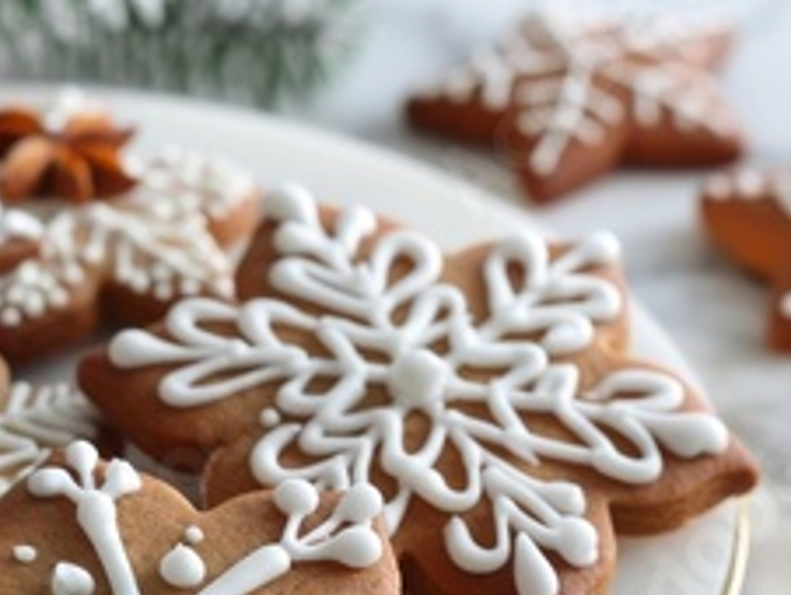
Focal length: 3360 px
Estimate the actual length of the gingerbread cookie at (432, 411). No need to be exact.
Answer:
Around 8 cm.
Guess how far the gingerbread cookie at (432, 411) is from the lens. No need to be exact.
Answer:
Around 42 cm.
